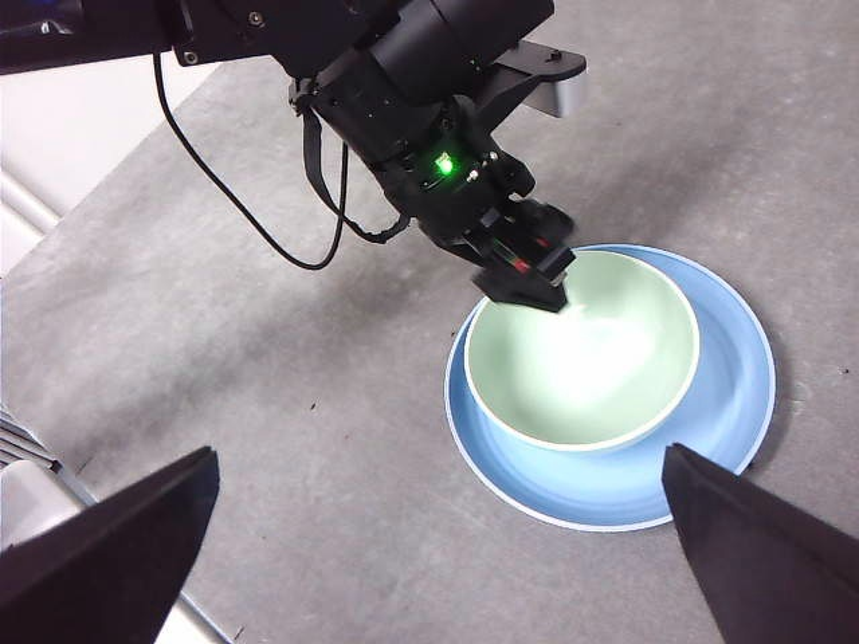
fingertip distance (the whole plate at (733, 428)) (millimetres): 292
